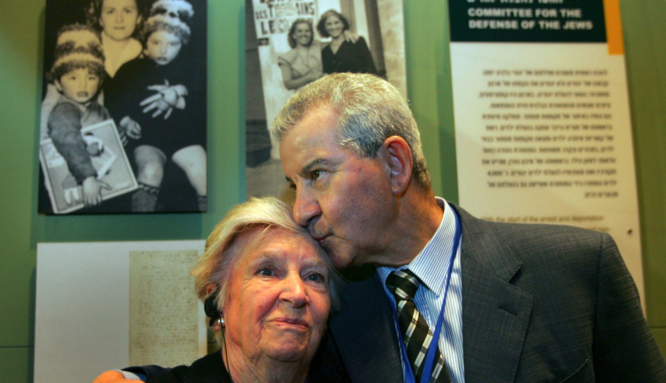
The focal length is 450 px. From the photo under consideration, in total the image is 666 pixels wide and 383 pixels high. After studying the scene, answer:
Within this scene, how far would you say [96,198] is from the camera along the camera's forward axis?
208 centimetres

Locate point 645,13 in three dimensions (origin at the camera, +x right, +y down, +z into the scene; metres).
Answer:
(1.67, -0.95, 2.42)

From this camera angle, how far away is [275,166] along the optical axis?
2148mm

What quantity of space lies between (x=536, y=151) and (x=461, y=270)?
3.40 ft

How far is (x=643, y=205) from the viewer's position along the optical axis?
7.63 feet

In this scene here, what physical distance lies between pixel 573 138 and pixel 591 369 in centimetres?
125

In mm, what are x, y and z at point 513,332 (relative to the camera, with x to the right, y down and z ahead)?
(578, 451, 1450)

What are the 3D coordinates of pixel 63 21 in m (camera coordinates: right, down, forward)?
(-1.28, -0.81, 2.15)

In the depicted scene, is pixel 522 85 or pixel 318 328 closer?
pixel 318 328

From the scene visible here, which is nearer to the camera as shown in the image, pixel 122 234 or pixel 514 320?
pixel 514 320

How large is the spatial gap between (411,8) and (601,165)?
125cm

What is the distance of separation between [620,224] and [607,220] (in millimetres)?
67

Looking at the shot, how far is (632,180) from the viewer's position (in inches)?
90.0

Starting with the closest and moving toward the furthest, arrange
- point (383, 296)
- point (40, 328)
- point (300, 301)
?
point (300, 301) < point (383, 296) < point (40, 328)

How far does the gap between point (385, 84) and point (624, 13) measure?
1.64m

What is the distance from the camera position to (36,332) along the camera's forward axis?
2.01 meters

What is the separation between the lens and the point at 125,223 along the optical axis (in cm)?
212

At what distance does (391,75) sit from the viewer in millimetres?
2227

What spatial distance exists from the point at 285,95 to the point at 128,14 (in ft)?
2.79

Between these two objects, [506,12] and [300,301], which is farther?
[506,12]

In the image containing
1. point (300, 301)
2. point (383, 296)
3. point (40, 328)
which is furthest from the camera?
point (40, 328)

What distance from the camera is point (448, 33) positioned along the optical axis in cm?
235

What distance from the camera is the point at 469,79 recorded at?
2277 mm
